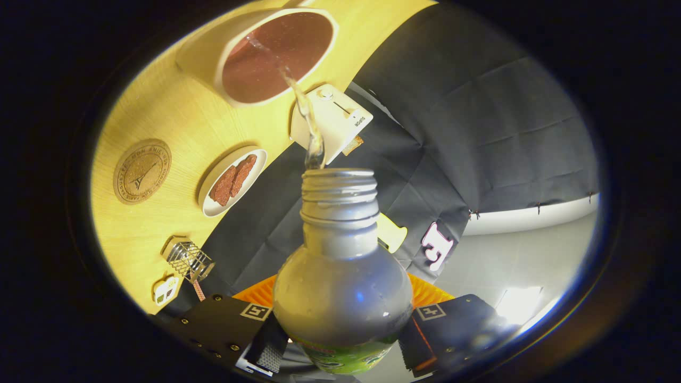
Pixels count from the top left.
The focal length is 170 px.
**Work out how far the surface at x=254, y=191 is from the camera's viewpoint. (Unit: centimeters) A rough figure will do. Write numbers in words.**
fifty-eight centimetres

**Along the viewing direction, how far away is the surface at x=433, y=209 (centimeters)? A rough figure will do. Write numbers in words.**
one hundred centimetres

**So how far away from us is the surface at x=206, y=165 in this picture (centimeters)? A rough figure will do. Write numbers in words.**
twenty-one centimetres

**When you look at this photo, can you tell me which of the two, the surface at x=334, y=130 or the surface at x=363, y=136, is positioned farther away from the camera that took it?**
the surface at x=363, y=136

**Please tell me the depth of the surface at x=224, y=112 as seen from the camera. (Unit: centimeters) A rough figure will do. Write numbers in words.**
sixteen centimetres

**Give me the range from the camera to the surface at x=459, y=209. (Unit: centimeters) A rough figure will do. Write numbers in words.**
one hundred fifteen centimetres

